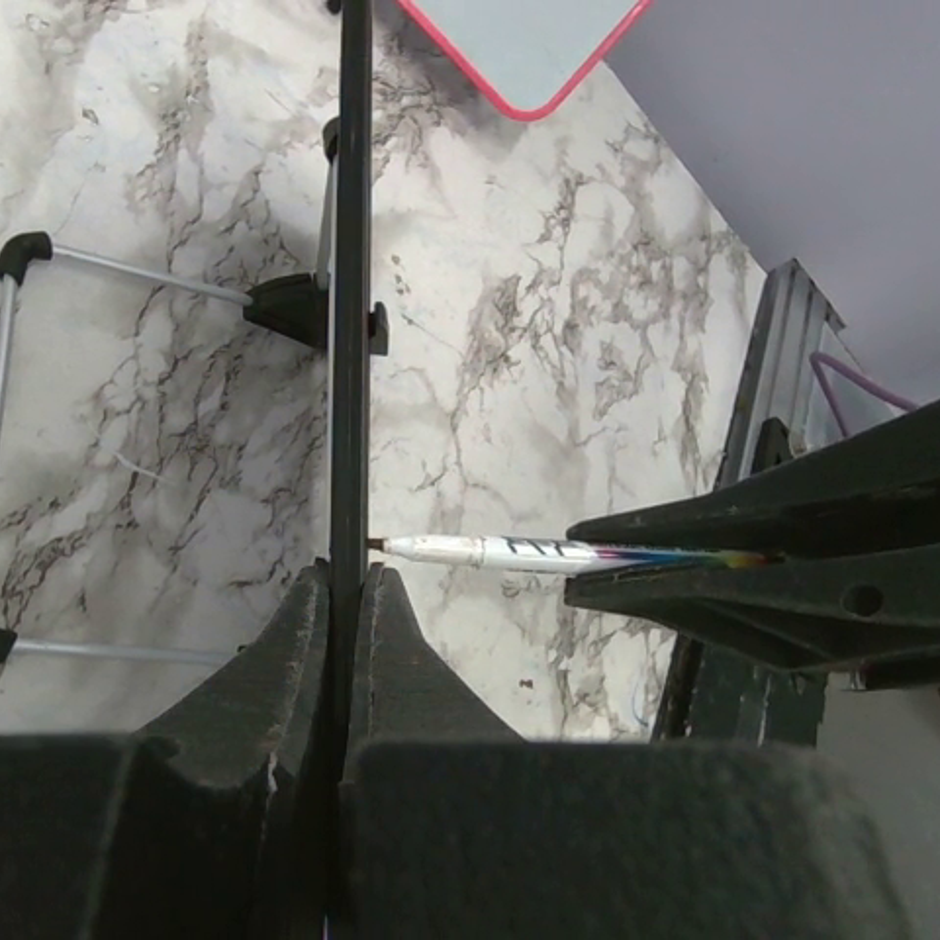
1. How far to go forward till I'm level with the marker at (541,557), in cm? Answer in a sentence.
The approach depth from the fingertips to the marker at (541,557) is about 6.1 cm.
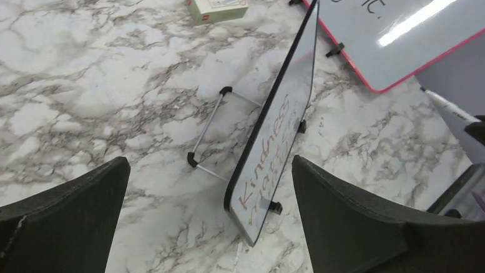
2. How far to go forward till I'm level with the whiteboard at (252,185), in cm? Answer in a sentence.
The approach depth from the fingertips to the whiteboard at (252,185) is about 5.8 cm.
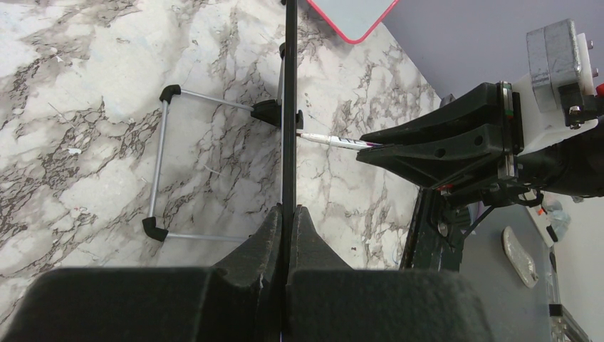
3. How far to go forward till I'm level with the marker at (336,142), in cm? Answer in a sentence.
The approach depth from the fingertips to the marker at (336,142) is about 13.4 cm.
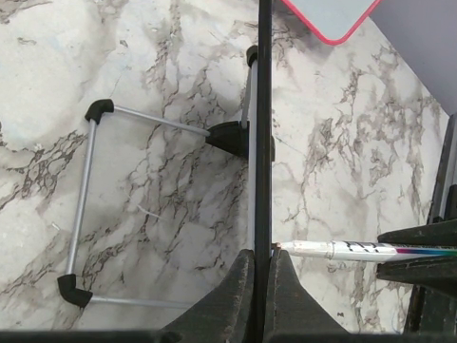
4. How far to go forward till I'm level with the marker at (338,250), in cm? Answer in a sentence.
The approach depth from the fingertips to the marker at (338,250) is about 3.6 cm.
